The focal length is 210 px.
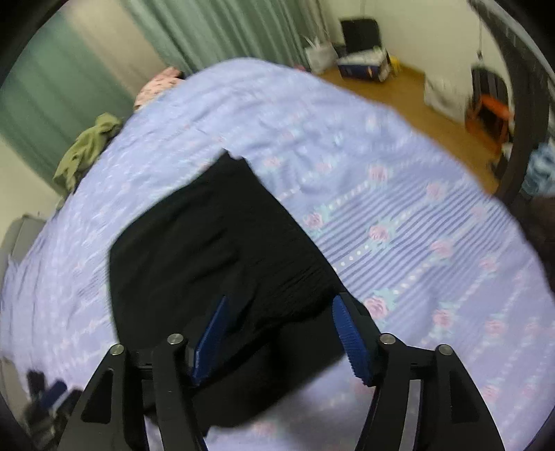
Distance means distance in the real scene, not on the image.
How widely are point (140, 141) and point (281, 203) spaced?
1.901 feet

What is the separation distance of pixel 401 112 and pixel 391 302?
4.418 feet

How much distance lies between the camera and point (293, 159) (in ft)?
0.839

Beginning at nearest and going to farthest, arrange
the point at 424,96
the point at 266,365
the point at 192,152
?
the point at 266,365, the point at 192,152, the point at 424,96

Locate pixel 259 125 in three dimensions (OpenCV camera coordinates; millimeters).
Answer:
(-37, -193, 326)

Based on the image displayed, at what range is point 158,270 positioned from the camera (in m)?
0.223

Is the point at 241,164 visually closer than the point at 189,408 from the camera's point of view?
No

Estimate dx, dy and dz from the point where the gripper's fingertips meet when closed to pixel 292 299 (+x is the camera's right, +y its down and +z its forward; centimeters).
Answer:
(0.8, 1.1, 3.6)

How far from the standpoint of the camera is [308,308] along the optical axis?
0.158 metres

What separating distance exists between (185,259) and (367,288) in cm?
18.3

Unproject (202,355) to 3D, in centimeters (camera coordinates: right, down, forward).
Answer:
(-3.0, 4.4, 6.9)

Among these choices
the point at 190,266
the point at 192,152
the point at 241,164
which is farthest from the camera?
the point at 192,152

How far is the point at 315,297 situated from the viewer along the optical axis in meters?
0.160

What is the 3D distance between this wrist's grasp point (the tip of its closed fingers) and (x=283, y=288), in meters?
0.044

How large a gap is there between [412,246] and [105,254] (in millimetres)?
453

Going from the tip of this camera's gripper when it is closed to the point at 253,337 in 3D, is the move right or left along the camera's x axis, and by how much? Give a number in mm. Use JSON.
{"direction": "left", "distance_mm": 22}

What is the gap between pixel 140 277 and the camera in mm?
228

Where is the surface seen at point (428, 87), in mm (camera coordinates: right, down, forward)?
(934, -961, 843)

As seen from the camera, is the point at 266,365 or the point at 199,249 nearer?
the point at 266,365

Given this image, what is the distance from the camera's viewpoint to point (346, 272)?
0.174m

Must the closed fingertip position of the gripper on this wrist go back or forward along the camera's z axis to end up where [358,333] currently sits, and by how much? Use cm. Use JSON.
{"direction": "back", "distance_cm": 5.3}

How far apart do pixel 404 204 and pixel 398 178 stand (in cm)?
3.6

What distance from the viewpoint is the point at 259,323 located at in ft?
0.529

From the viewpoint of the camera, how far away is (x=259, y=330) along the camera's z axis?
0.158 m

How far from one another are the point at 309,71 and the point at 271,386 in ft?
7.338

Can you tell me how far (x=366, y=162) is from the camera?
0.222 metres

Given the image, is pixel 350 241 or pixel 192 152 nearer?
pixel 350 241
